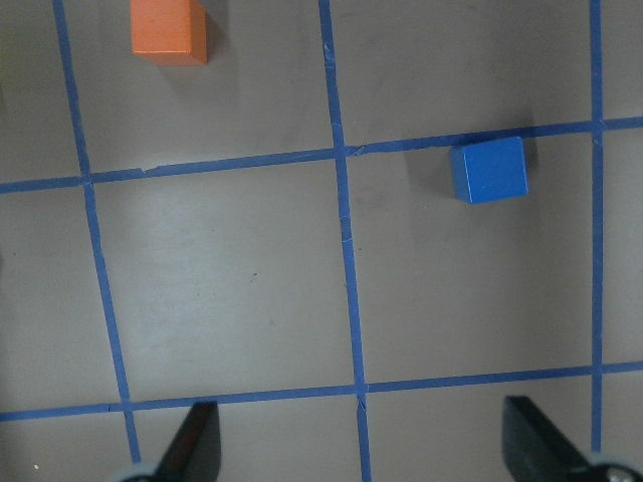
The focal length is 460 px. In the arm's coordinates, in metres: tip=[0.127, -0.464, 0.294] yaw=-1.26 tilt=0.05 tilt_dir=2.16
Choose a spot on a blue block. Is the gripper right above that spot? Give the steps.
Blue block: pixel (487, 170)
Going straight down, the gripper lands at: (350, 268)
Error right in the image ≈ 0.114 m
Error up in the image ≈ 0.091 m
Image right, in the arm's axes = (cos(yaw), sin(yaw)) = (cos(-1.26), sin(-1.26)) = (0.306, -0.952)
Image up, in the arm's axes = (-sin(yaw), cos(yaw)) = (0.952, 0.306)
Move = error right · image right + error up · image up = 0.114 · (0.306, -0.952) + 0.091 · (0.952, 0.306) = (0.122, -0.081) m
Target = tip + move = (0.127, -0.464) + (0.122, -0.081) = (0.249, -0.545) m
Length of the move = √(0.122² + (-0.081)²) = 0.146 m
Lined up (within 0.02 m)? 0.146 ≥ 0.02, so no
